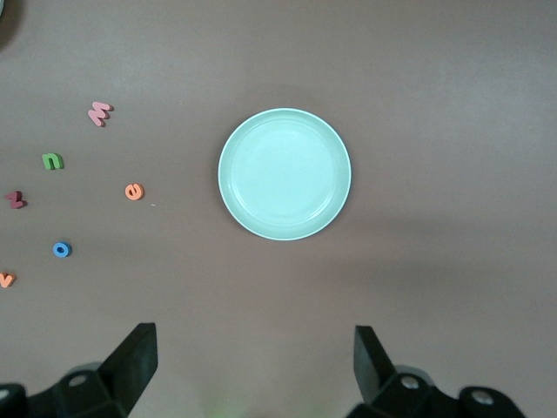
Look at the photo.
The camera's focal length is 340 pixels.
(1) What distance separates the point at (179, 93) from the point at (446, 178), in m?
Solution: 0.432 m
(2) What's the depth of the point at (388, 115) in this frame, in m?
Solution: 0.507 m
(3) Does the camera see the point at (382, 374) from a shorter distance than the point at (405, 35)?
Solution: yes
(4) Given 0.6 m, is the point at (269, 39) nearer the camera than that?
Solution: yes
